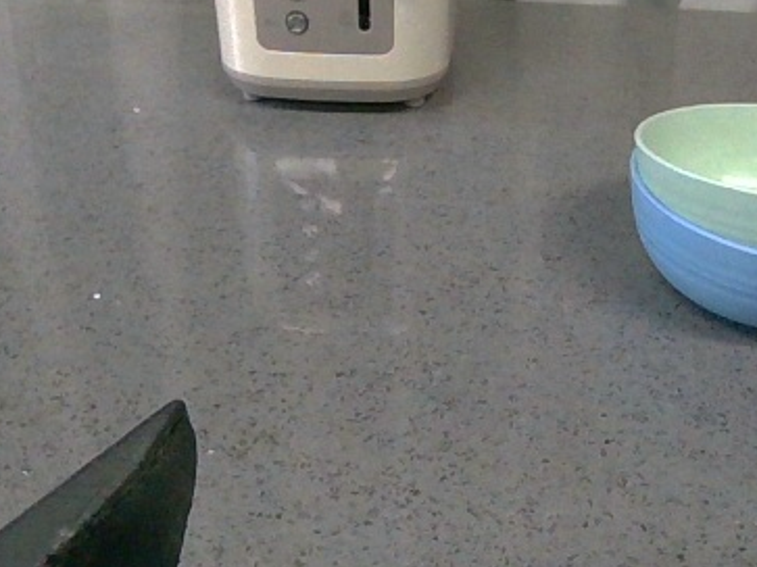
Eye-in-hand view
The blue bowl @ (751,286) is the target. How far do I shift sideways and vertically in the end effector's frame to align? Right by 10.6 centimeters, down by 10.1 centimeters
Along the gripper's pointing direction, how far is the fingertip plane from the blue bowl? 19.6 centimeters
